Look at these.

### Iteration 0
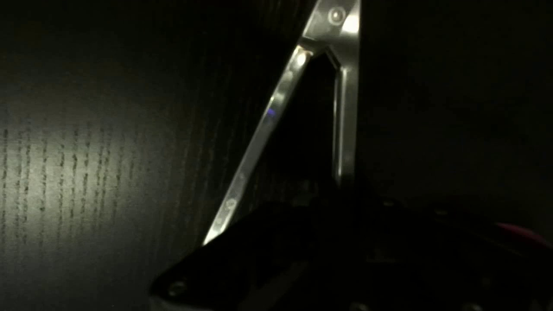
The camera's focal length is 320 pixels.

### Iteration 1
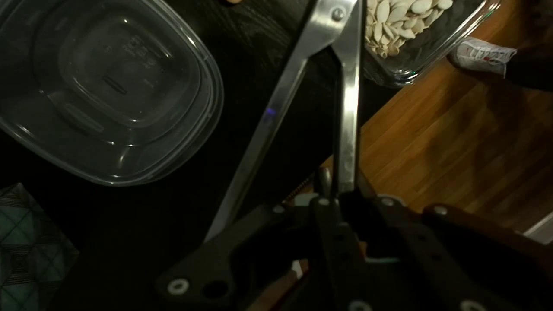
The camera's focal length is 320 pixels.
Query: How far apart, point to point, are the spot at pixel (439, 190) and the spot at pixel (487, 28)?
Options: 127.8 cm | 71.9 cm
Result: 71.9 cm
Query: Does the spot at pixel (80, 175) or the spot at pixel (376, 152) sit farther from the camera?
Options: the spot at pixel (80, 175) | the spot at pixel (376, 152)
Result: the spot at pixel (376, 152)
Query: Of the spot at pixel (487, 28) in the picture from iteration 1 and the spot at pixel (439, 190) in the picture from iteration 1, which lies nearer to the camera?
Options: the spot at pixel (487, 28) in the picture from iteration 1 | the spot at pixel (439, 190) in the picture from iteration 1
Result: the spot at pixel (487, 28) in the picture from iteration 1
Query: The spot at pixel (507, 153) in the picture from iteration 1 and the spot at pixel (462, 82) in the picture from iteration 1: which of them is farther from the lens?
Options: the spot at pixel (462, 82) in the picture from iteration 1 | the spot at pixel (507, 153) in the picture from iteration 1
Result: the spot at pixel (507, 153) in the picture from iteration 1
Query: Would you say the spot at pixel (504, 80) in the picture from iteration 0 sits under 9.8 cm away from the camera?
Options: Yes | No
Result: No
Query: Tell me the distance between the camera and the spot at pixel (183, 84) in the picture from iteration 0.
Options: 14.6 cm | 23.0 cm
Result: 14.6 cm
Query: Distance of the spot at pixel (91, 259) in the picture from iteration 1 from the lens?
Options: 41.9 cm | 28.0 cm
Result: 41.9 cm
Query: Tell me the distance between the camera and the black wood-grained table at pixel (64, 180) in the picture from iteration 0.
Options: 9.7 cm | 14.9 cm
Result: 14.9 cm
